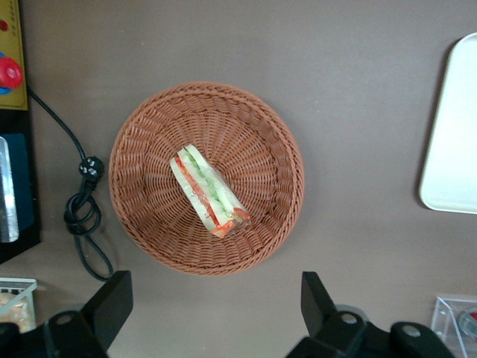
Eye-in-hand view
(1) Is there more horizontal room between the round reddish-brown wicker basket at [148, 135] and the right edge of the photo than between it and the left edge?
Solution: Yes.
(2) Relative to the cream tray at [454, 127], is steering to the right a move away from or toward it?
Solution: Toward.
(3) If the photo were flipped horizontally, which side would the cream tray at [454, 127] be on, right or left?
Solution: Left.
